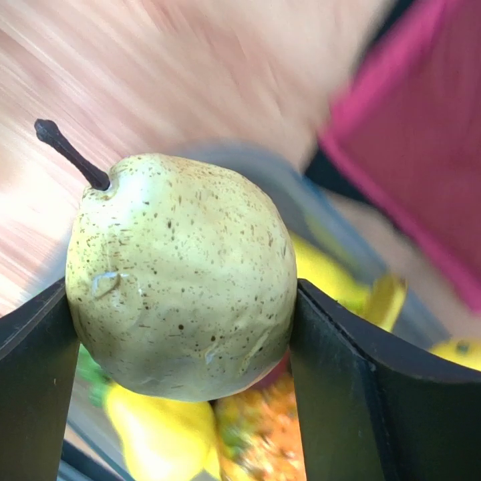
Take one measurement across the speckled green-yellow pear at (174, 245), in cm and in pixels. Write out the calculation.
Actual size ≈ 7.8 cm
Edges: (158, 154), (203, 400)
Size in the image = sqrt((203 - 158)^2 + (400 - 154)^2) = 250 px
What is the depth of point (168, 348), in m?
0.122
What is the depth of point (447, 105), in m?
0.307
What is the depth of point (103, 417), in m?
0.331
